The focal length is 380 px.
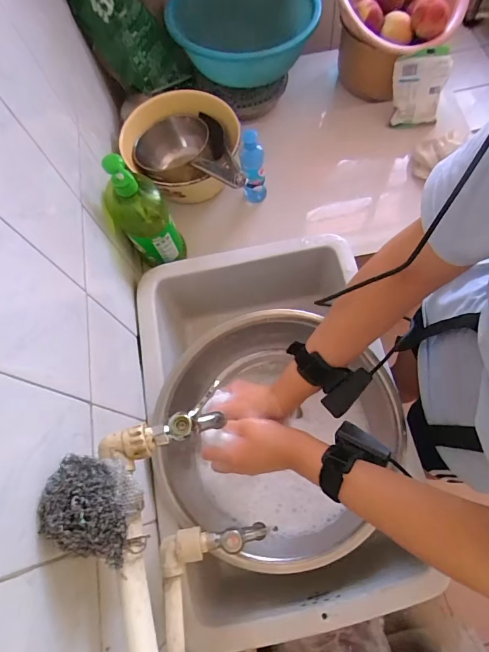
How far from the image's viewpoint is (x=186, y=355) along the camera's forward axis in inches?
23.58

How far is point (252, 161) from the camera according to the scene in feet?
2.417

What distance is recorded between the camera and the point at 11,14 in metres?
0.491

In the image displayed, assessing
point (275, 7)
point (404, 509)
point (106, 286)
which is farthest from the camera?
point (275, 7)

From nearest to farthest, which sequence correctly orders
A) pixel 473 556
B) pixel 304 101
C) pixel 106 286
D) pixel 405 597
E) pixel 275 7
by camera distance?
pixel 473 556
pixel 405 597
pixel 106 286
pixel 275 7
pixel 304 101

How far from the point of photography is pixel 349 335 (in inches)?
17.19

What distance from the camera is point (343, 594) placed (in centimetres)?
53.9

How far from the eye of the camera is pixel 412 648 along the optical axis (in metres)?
0.869

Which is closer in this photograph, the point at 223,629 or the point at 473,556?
the point at 473,556

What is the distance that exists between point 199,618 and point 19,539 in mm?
349

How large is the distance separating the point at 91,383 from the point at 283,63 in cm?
76.1

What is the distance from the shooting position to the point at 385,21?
73.0 centimetres

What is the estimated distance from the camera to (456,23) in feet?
2.390

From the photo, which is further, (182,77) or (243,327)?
(182,77)

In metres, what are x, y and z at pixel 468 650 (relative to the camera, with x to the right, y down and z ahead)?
(0.580, 0.840, 0.924)

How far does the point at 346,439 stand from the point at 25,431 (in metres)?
0.341

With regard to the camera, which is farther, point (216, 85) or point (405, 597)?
point (216, 85)

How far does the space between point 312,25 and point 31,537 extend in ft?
3.241

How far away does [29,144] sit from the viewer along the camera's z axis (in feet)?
1.522

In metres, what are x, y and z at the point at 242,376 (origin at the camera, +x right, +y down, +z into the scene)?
(-0.002, 0.094, 0.701)

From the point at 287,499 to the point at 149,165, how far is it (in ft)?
2.403

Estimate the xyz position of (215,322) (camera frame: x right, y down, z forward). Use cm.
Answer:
(-6.3, -0.8, 86.0)

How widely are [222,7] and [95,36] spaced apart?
324mm
